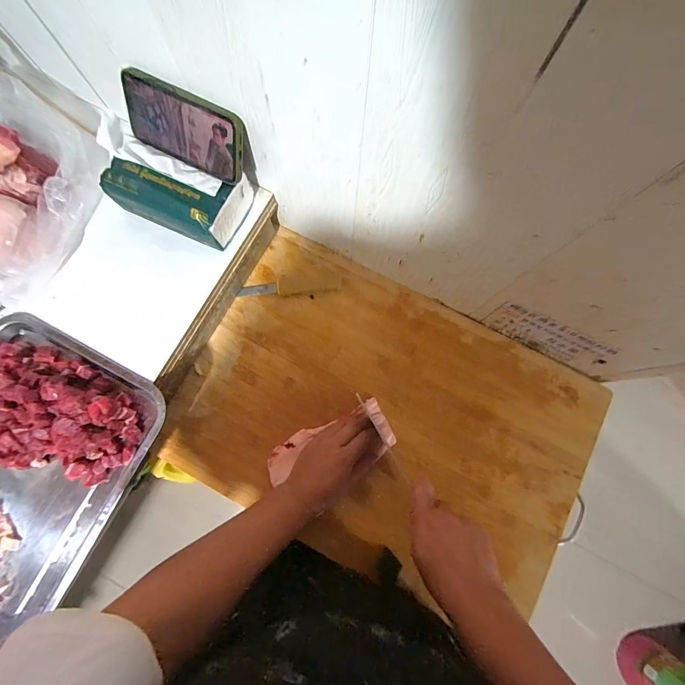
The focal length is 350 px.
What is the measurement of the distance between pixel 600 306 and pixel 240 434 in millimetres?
464

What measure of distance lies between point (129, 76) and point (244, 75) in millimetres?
158

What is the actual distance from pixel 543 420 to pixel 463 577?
276 mm

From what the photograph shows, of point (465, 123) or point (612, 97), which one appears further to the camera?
point (465, 123)

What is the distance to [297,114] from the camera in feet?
1.036

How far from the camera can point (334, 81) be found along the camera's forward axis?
0.265 m

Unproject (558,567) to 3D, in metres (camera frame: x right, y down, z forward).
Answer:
(0.837, 0.873, 1.360)

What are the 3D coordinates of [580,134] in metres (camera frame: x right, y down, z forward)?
(0.150, -0.131, 0.222)

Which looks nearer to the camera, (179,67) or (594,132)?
(594,132)

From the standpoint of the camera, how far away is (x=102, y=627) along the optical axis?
0.247 m

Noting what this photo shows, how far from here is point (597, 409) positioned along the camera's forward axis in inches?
19.75

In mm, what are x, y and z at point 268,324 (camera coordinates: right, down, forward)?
(-113, -27, 534)

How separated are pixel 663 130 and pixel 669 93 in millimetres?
19

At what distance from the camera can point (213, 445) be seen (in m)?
0.495

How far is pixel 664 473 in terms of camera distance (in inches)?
50.13

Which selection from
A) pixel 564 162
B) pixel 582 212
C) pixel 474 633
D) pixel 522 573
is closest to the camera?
pixel 564 162

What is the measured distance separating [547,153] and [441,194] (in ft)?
0.308

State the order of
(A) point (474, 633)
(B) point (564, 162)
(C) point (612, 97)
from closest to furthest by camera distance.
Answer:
(C) point (612, 97)
(B) point (564, 162)
(A) point (474, 633)

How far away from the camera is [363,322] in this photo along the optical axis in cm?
53.6

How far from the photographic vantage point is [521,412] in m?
0.507

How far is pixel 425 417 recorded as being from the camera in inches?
19.99

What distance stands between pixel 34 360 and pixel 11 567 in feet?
0.806

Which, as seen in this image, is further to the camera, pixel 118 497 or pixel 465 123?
pixel 118 497
